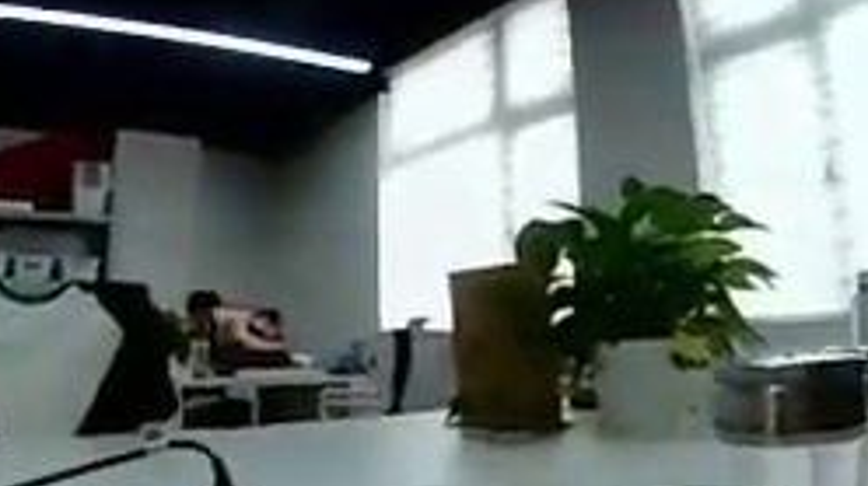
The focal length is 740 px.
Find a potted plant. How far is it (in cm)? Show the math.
Position in the image: (649, 274)
Opposite edges: (565, 348), (751, 259)
Size in pixels = √((751 − 565)² + (348 − 259)²) = 206 px
Actual size ≈ 29.8 cm
Distance = focal length × actual size / size in pixels = 740 × 29.8 / 206 = 107.0 cm
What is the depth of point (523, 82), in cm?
378.8
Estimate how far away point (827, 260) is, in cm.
243.2
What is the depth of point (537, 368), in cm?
106.3
